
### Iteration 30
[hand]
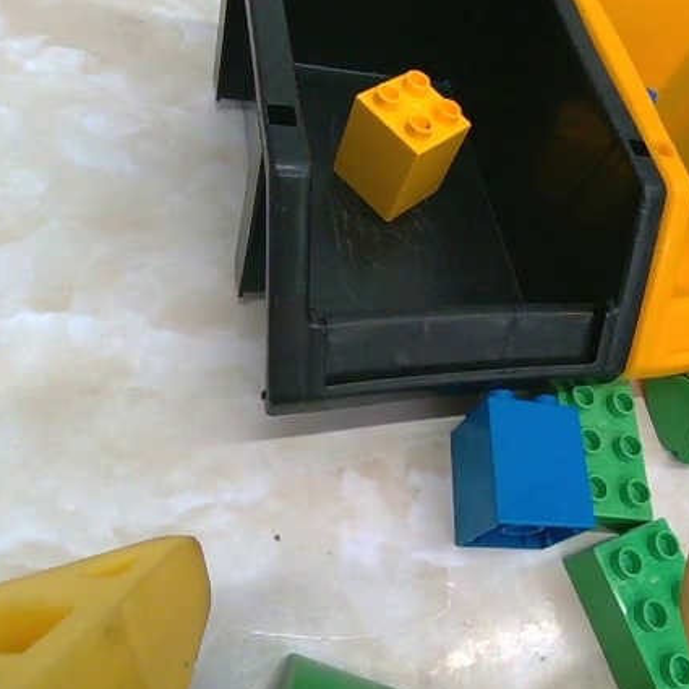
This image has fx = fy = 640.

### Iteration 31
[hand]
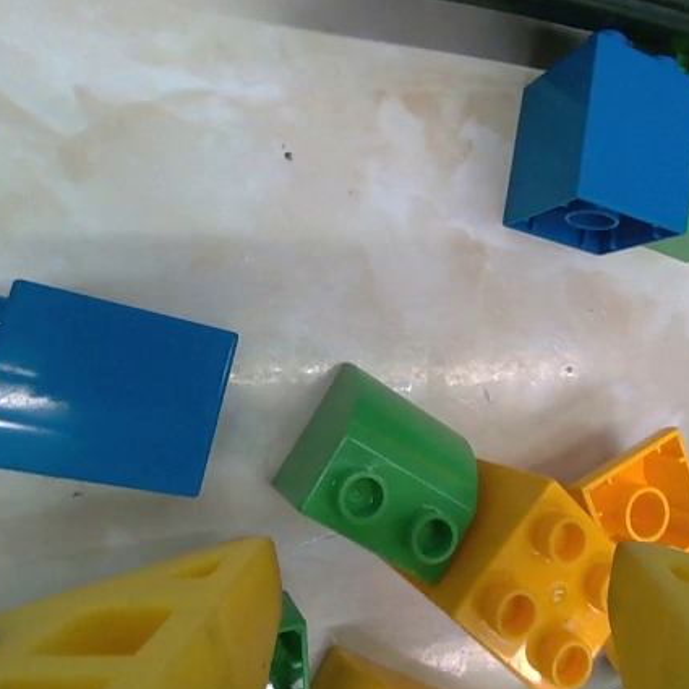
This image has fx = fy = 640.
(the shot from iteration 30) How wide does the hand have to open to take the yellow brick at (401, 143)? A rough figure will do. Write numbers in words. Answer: Five centimetres.
